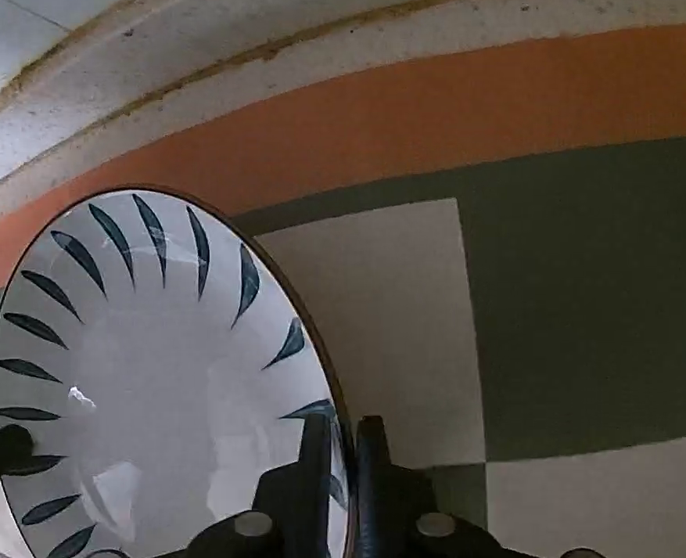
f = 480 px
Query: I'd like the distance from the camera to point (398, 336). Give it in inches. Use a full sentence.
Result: From the viewpoint of this photo, point (398, 336) is 5.4 in away.
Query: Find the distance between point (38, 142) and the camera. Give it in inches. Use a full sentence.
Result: The distance between the camera and point (38, 142) comes out to 7.7 in.
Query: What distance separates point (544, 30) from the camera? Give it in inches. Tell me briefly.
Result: The picture puts point (544, 30) at a depth of 5.0 in.
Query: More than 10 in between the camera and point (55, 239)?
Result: no
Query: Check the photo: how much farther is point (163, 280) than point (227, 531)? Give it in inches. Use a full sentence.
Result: Measured from the camera, point (163, 280) sits behind point (227, 531) by 3.5 in.
